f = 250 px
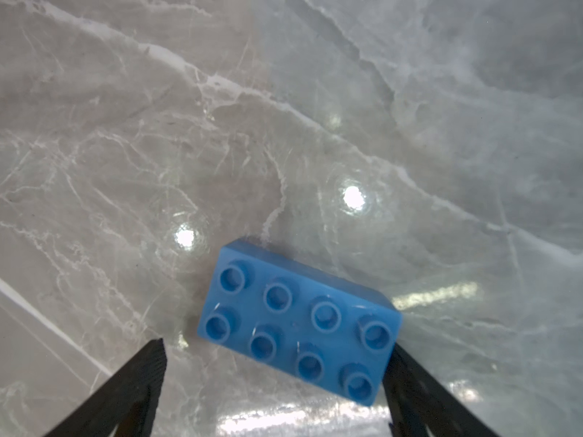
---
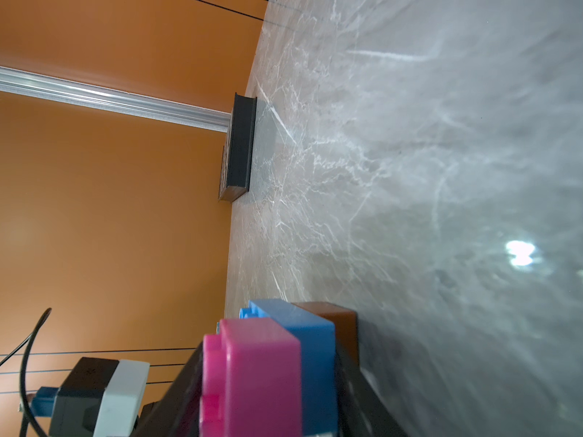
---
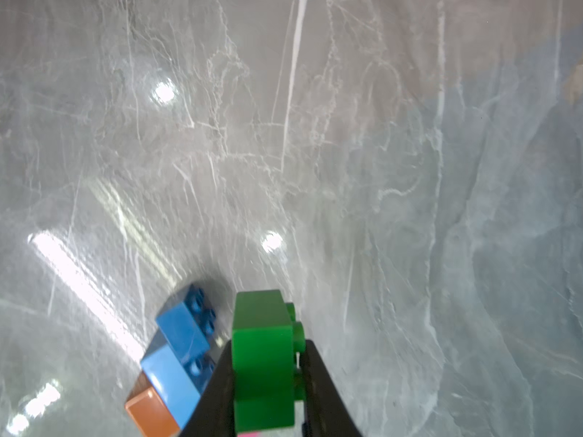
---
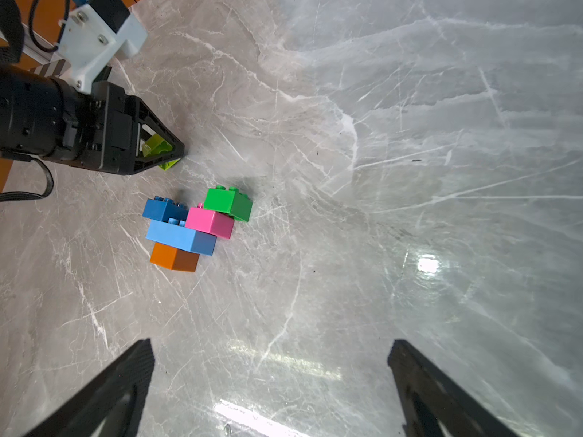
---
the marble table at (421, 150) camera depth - 19.8 cm.
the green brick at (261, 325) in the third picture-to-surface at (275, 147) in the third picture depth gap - 10.3 cm.
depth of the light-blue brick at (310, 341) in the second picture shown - 8.4 cm.
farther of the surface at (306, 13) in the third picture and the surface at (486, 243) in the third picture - The surface at (486, 243) in the third picture.
